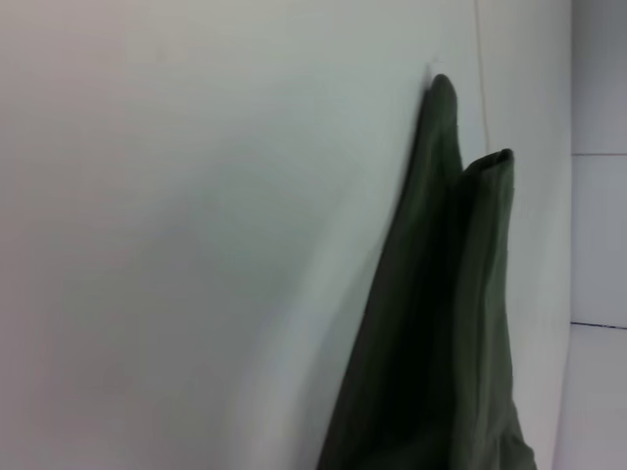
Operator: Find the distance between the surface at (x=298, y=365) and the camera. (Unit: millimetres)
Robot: 166
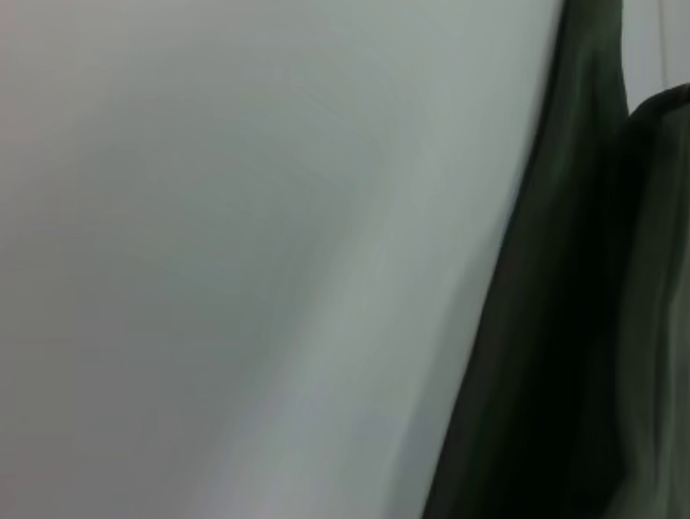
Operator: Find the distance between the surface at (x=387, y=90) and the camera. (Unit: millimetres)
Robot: 182
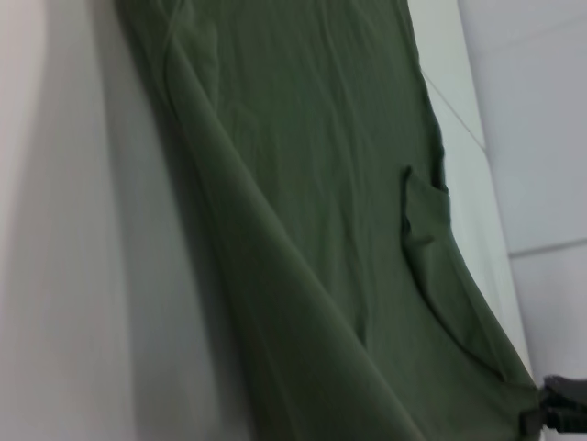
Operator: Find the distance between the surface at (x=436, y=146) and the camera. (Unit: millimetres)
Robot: 619
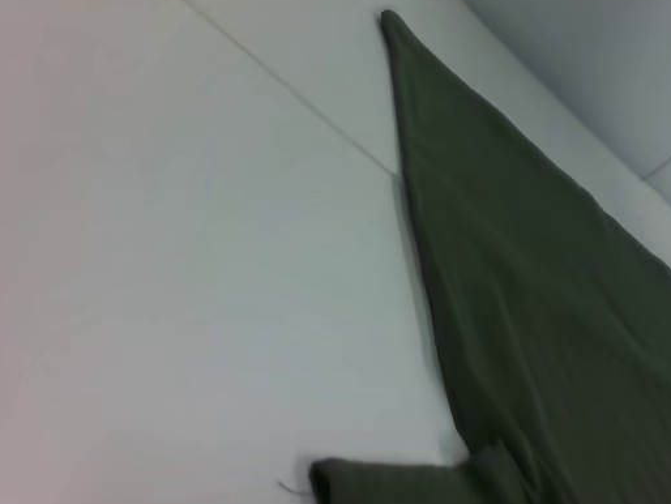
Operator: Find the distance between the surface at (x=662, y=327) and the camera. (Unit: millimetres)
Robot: 617
